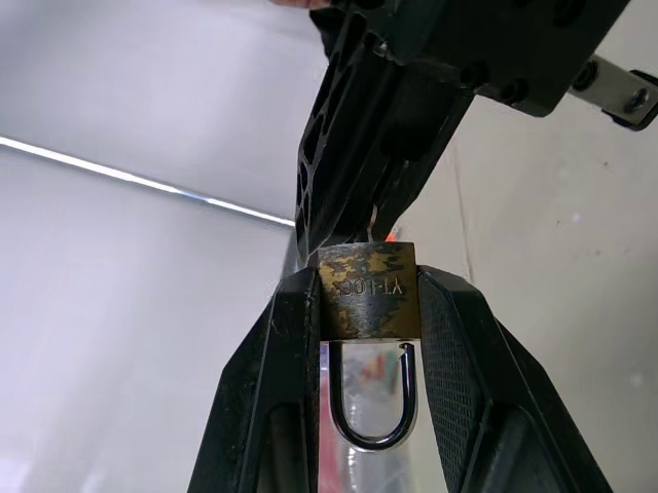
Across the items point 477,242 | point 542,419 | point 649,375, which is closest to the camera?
point 542,419

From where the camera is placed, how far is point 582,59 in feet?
0.258

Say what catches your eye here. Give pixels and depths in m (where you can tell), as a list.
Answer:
- silvery shackle [373,401]
- brass padlock [367,292]: 0.095 m

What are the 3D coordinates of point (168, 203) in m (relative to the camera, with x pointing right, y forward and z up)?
(-0.369, 0.921, 0.102)

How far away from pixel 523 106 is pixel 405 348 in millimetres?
62

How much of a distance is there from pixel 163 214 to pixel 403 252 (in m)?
0.908

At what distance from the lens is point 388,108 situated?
0.303 ft

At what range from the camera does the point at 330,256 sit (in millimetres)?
99

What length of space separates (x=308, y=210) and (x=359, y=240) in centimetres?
1.8

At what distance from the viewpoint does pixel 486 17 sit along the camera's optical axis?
7.0 cm

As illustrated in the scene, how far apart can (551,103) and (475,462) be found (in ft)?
0.231

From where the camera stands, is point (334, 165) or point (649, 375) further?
point (649, 375)

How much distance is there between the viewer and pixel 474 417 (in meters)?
0.060

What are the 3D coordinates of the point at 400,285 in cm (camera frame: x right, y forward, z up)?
(1.7, 9.5, -0.9)

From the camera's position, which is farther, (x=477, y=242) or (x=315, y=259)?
(x=477, y=242)

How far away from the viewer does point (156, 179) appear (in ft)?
3.125

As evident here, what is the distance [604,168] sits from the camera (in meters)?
0.203

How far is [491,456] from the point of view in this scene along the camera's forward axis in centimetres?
6.1
